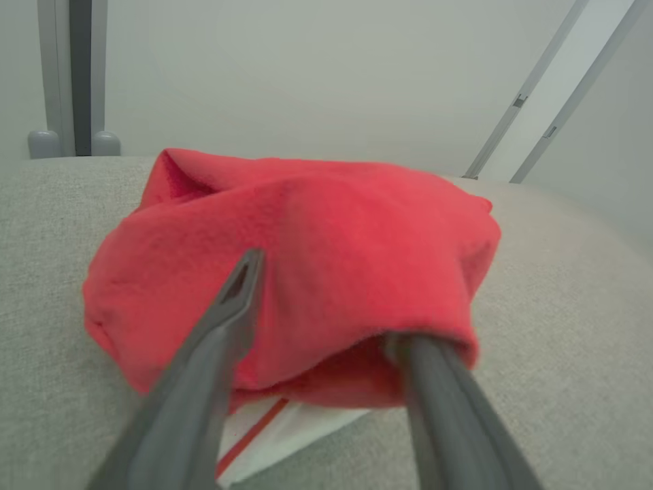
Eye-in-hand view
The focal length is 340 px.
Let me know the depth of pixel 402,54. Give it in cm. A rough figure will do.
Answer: about 68 cm
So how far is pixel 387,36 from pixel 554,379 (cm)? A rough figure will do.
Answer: about 65 cm
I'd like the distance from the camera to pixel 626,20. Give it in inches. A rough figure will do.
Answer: about 30 in
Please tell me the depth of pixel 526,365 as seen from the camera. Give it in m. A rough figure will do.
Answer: about 0.20 m
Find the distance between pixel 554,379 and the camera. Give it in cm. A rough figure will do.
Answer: about 20 cm
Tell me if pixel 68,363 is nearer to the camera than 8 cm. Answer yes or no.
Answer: no
